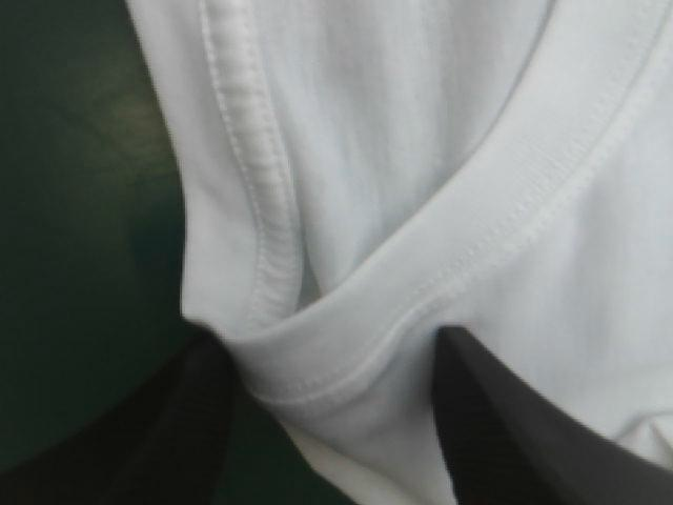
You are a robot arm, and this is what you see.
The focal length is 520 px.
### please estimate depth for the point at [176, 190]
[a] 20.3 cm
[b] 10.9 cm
[b]

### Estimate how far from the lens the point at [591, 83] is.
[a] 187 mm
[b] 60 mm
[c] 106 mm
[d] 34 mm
[c]

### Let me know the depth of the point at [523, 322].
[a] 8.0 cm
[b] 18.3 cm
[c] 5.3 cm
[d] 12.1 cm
[d]

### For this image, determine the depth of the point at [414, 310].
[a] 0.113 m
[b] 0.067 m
[a]

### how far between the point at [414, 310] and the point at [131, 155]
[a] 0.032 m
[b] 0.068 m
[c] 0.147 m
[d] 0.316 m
[b]

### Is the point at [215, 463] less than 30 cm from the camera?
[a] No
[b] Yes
[b]

